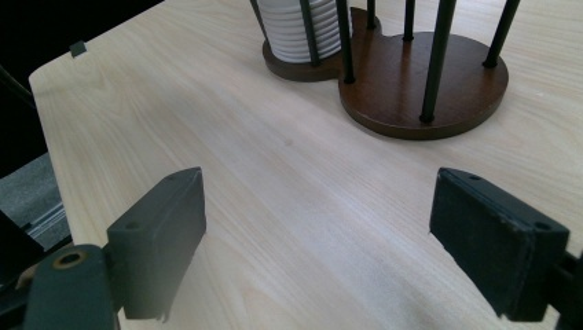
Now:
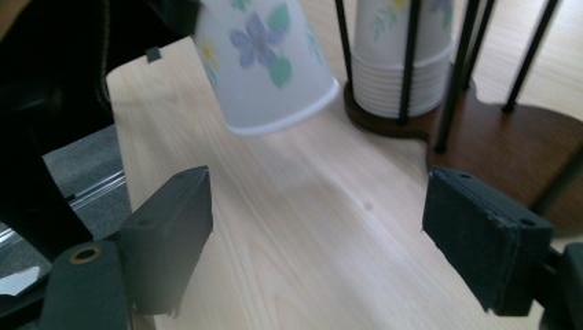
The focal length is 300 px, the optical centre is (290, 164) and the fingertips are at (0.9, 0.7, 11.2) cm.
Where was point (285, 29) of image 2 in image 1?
out of view
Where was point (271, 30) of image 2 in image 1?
out of view
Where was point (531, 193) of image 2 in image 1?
[430, 107]
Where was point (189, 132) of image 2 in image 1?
[116, 112]
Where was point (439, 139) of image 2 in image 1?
[345, 70]
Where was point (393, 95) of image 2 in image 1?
[300, 38]
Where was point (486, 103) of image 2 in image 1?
[389, 37]
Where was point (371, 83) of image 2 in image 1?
[278, 29]
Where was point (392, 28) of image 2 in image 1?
out of view
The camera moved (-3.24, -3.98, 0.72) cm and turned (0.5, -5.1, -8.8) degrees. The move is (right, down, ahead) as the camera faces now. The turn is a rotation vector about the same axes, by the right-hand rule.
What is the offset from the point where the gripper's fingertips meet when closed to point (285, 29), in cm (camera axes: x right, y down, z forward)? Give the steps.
Same point in image 1: out of view, so can't triangulate
Depth by eye ≈ 13.2 cm
Right of the camera = (x − centre x) × depth / focal length = (285 − 290) × 13.2 / 300 = -0.2 cm
Down from the camera = (y − centre y) × depth / focal length = (29 − 164) × 13.2 / 300 = -5.9 cm
From the fingertips = (right, down, depth) − fingertips = (-0.2, -5.9, 13.2) − (0.9, 0.7, 11.2) = (-1.1, -6.6, 2.0) cm
Between the fingers? no
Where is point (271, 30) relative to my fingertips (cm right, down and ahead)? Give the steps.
Same point in image 1: out of view, so can't triangulate
Depth by eye ≈ 13.0 cm
Right of the camera = (x − centre x) × depth / focal length = (271 − 290) × 13.0 / 300 = -0.8 cm
Down from the camera = (y − centre y) × depth / focal length = (30 − 164) × 13.0 / 300 = -5.8 cm
From the fingertips = (right, down, depth) − fingertips = (-0.8, -5.8, 13.0) − (0.9, 0.7, 11.2) = (-1.7, -6.5, 1.8) cm
Between the fingers? no
